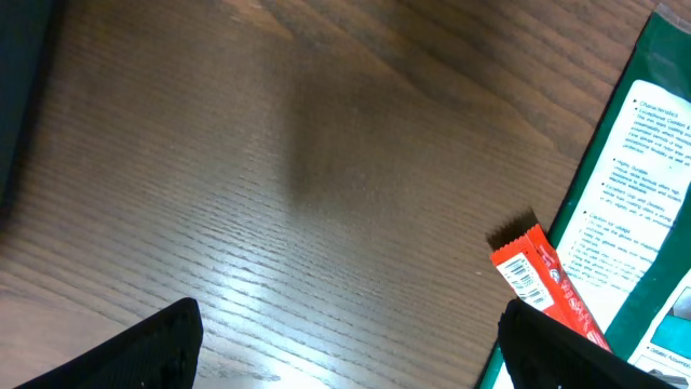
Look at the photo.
- Suppose the green packet @ [620, 233] stays put and the gripper edges left from the camera's view. Does the gap between them shrink?
- no
- If a grasp were aimed at the exact centre of this view, on which side of the green packet @ [620, 233] would the gripper close, left or right?
- left
